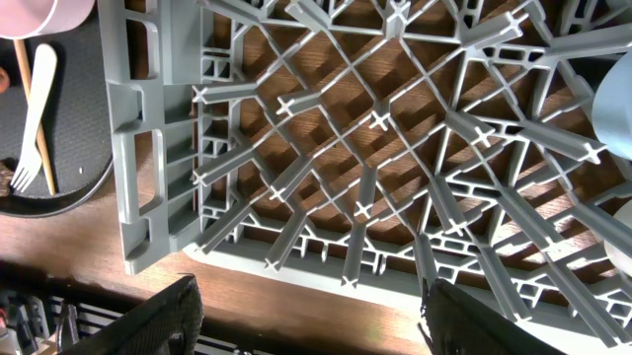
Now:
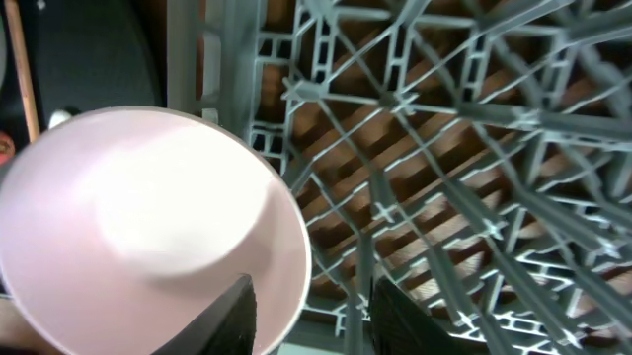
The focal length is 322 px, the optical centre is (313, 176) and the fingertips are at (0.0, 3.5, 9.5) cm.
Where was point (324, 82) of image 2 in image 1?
[263, 6]
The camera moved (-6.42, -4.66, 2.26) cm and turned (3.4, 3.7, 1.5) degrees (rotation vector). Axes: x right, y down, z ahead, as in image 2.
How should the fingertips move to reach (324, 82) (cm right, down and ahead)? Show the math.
Match in image 1: (263, 6)
Lens distortion: small
Corrected for the turn = (263, 6) rotated by (-3.4, -3.7, -1.5) degrees = (239, 29)
Parallax in x = 239 - 324 = -85 px
Pixels from centre = 239 - 313 = -74 px
Depth = (focal length * move right - pixels from centre * move ahead) / parallax = (322 * (-6.42) - (-74) * 2.26) / (-85) = (-2067.24 - (-167.24)) / (-85) = -1900 / (-85) = 22.4 cm
Right of the camera = (x - centre x) * depth / focal length = (324 - 313) * 22.4 / 322 = 0.8 cm
Down from the camera = (y - centre y) * depth / focal length = (82 - 176) * 22.4 / 322 = -6.5 cm
Offset = (right, down, depth) - fingertips = (0.8, -6.5, 22.4) - (0.0, 3.5, 9.5) = (0.8, -10.0, 12.9) cm
Would the fingertips close on that exact spot? no
